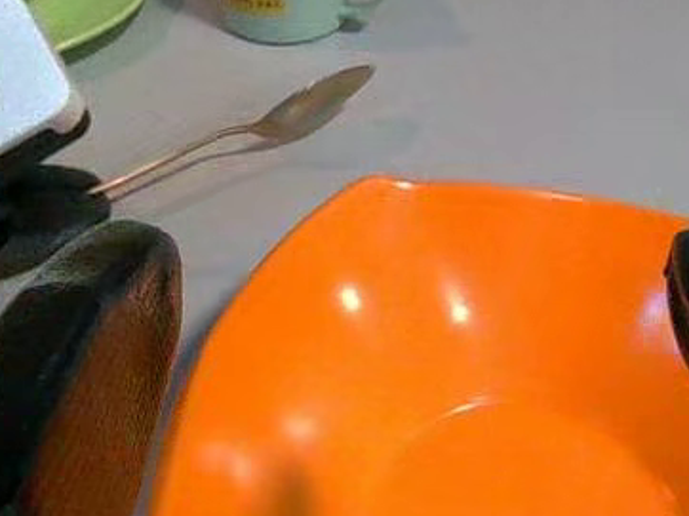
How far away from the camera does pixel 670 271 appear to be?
96 mm

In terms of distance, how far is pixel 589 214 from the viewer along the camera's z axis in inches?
8.85

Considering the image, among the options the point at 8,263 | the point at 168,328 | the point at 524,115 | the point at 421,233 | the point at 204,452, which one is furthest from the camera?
the point at 524,115

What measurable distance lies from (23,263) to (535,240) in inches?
7.13

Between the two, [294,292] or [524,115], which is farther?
[524,115]

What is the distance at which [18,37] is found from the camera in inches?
7.43

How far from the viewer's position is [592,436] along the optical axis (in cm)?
23.2

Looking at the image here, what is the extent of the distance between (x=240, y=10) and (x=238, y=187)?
127 mm

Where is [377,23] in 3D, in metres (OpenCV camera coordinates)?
(0.018, -0.131, 0.419)

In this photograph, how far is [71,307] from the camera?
74mm

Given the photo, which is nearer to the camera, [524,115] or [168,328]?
[168,328]

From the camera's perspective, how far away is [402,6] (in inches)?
17.07

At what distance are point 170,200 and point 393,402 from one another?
5.29 inches

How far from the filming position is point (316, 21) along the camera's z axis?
1.312 ft

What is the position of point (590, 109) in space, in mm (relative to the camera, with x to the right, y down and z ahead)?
(117, -71, 358)

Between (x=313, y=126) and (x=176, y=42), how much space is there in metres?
0.110

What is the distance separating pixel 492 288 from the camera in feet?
0.769

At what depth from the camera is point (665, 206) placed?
1.004 ft

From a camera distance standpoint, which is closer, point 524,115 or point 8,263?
point 8,263

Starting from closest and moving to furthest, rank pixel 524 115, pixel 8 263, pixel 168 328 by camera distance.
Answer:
1. pixel 168 328
2. pixel 8 263
3. pixel 524 115

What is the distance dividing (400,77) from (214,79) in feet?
0.305

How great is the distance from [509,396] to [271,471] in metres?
0.080

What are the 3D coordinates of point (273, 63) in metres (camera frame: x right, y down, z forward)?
(-0.037, -0.100, 0.390)
